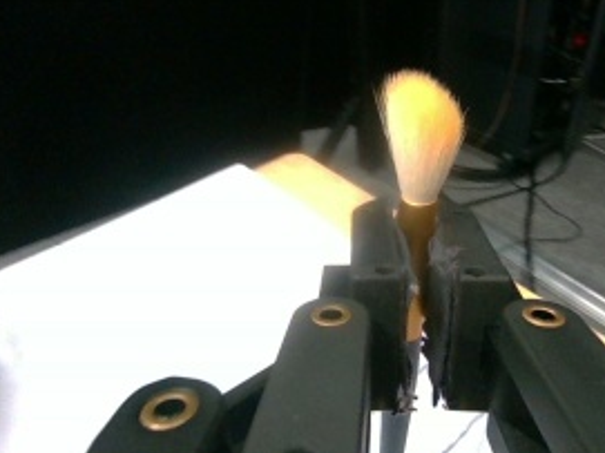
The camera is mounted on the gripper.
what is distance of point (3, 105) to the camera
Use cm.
about 107 cm
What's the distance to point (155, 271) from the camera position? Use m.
about 0.55 m
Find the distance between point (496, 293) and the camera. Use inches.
about 3 in
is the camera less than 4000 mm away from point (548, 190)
yes
